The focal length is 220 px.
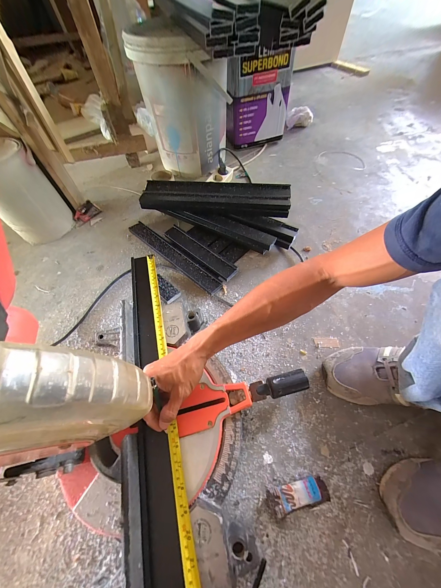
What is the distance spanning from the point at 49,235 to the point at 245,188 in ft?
2.087

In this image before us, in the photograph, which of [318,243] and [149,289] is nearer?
[149,289]

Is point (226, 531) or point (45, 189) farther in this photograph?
point (45, 189)

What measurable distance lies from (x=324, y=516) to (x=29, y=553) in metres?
0.472

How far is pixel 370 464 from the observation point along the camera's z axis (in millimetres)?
385

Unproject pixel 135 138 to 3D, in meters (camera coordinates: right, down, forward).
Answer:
(-0.319, -0.579, 0.812)

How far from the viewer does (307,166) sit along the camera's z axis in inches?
33.16

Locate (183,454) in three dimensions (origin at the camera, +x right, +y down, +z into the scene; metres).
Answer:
(-0.058, 0.256, 0.346)

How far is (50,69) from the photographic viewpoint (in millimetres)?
1528

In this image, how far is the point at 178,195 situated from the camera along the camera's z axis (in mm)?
674

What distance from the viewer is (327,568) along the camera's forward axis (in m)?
0.326

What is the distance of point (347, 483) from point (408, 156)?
3.616 ft

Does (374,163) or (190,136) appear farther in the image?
(374,163)

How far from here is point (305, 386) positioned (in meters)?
0.406

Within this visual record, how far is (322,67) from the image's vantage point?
1286 millimetres

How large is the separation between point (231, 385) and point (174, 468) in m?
0.149

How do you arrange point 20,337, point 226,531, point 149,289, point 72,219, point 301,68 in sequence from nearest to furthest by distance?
point 20,337 < point 226,531 < point 149,289 < point 72,219 < point 301,68

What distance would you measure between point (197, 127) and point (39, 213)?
0.564 metres

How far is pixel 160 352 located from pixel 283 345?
275 millimetres

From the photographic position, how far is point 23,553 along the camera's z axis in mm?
341

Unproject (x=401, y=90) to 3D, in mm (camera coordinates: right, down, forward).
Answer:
(918, -1035, 1104)

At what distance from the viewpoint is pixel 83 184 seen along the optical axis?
0.883m

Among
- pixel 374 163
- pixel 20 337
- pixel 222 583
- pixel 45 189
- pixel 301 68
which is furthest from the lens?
pixel 301 68
